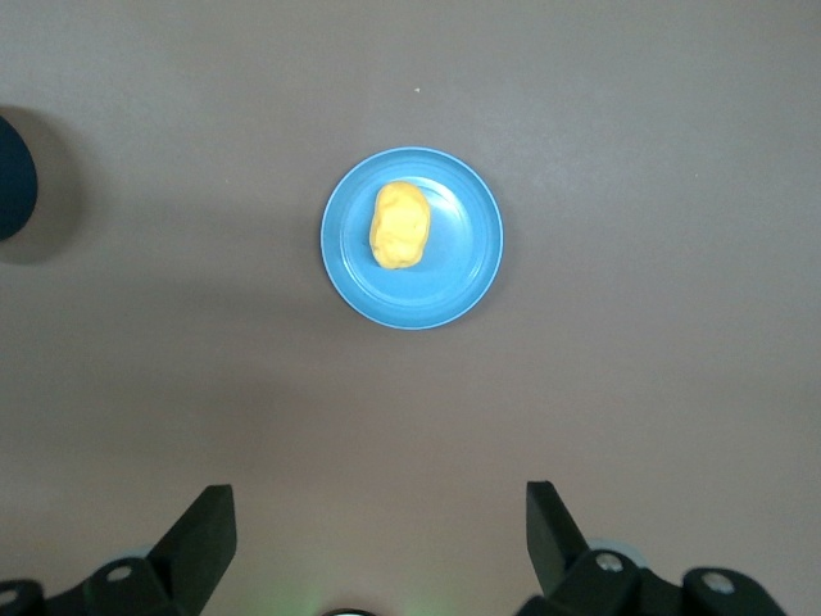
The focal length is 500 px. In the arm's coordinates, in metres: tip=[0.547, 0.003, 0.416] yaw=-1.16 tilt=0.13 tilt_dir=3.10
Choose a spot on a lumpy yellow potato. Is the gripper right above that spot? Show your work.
Lumpy yellow potato: pixel (400, 225)
Spot straight below the gripper: (420, 278)
Offset right in the picture ~ -0.019 m
Offset up in the picture ~ 0.063 m
Picture right, in the arm's axes = (cos(yaw), sin(yaw)) = (cos(-1.16), sin(-1.16)) = (0.399, -0.917)
Picture up, in the arm's axes = (-sin(yaw), cos(yaw)) = (0.917, 0.399)
Move = offset right * picture right + offset up * picture up = -0.019 * (0.399, -0.917) + 0.063 * (0.917, 0.399) = (0.050, 0.043) m
Goal = tip + move = (0.547, 0.003) + (0.050, 0.043) = (0.597, 0.046) m
Distance to move = sqrt(0.050**2 + 0.043**2) = 0.066 m
Lined up (within 0.02 m)? 0.066 >= 0.02, so no
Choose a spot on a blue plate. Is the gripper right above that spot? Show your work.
Blue plate: pixel (423, 295)
Spot straight below the gripper: (420, 278)
Offset right in the picture ~ 0.003 m
Offset up in the picture ~ -0.020 m
Picture right, in the arm's axes = (cos(yaw), sin(yaw)) = (cos(-1.16), sin(-1.16)) = (0.399, -0.917)
Picture up, in the arm's axes = (-sin(yaw), cos(yaw)) = (0.917, 0.399)
Move = offset right * picture right + offset up * picture up = 0.003 * (0.399, -0.917) + (-0.020) * (0.917, 0.399) = (-0.017, -0.011) m
Goal = tip + move = (0.547, 0.003) + (-0.017, -0.011) = (0.530, -0.008) m
Distance to move = sqrt((-0.017)**2 + (-0.011)**2) = 0.02025 m
Lined up (within 0.02 m)? 0.02025 >= 0.02, so no
